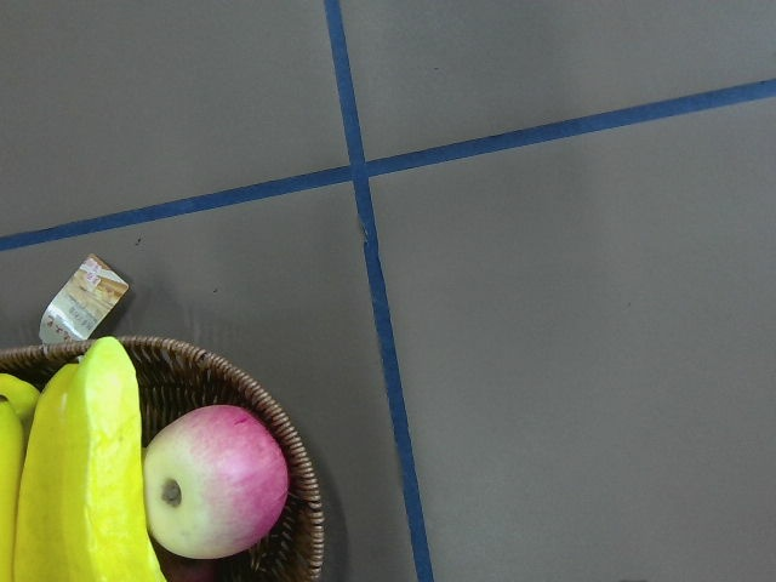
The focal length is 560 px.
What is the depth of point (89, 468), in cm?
27.6
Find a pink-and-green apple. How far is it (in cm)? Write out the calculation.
Location: (214, 466)
Edge pixels: (212, 405), (220, 556)
Span in pixels = √((220 − 212)² + (556 − 405)²) = 151 px
True span ≈ 7.9 cm
Depth = focal length × true span ÷ span in pixels = 560 × 7.9 ÷ 151 = 29.3 cm
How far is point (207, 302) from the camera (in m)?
0.376
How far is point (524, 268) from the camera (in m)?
0.347
